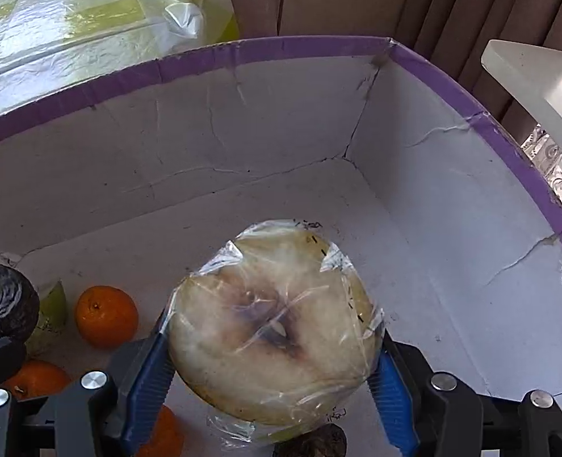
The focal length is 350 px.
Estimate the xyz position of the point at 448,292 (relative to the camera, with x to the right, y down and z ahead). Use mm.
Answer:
(118, 45, 225)

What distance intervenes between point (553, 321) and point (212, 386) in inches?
7.24

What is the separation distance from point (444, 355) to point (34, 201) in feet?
0.932

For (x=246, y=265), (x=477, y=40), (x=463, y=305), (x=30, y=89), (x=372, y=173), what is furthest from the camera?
(x=477, y=40)

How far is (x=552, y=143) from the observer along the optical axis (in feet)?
2.052

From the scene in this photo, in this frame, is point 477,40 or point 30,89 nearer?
point 30,89

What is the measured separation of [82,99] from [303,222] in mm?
167

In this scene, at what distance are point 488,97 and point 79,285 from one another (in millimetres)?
675

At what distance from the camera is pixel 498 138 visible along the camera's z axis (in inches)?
6.45

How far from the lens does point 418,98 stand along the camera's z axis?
0.199 meters

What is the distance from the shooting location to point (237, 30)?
39.0 centimetres

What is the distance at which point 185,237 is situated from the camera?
0.234m

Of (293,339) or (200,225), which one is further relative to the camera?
(200,225)

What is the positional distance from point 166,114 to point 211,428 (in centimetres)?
17.9

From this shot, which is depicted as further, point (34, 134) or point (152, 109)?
point (152, 109)

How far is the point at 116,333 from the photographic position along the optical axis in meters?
0.172

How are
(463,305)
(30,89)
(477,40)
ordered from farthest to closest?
(477,40) → (463,305) → (30,89)

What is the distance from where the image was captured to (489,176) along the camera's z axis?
0.580 ft

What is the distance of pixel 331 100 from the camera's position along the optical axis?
22.3cm

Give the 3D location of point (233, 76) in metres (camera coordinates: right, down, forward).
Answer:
(-0.026, -0.084, 0.179)

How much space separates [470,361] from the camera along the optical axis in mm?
208

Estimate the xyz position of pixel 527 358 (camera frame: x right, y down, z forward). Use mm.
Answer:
(154, 81, 168)

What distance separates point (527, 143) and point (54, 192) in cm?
93.6
